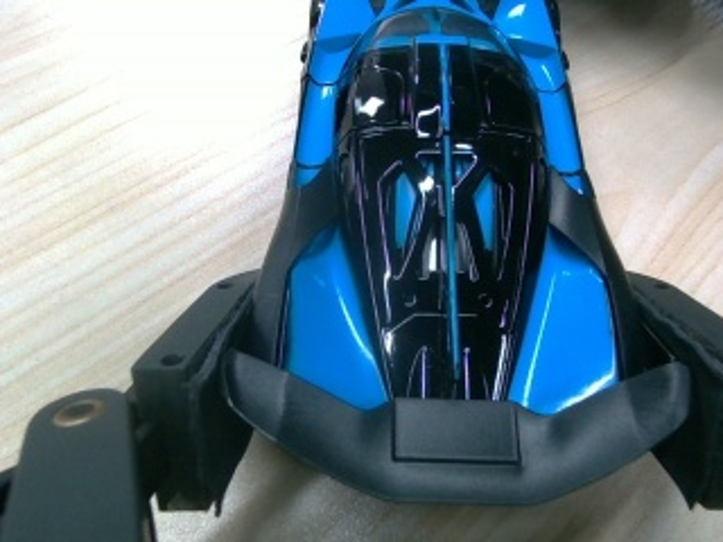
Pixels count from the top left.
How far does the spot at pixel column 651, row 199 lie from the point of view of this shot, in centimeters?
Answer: 12.6 cm
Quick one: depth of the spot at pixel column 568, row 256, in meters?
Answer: 0.077 m
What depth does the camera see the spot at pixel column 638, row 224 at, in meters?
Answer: 0.122 m
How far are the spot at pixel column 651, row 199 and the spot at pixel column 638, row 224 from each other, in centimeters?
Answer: 1.0 cm
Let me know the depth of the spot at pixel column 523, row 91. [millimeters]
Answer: 93 mm
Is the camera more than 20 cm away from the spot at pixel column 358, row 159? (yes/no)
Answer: no
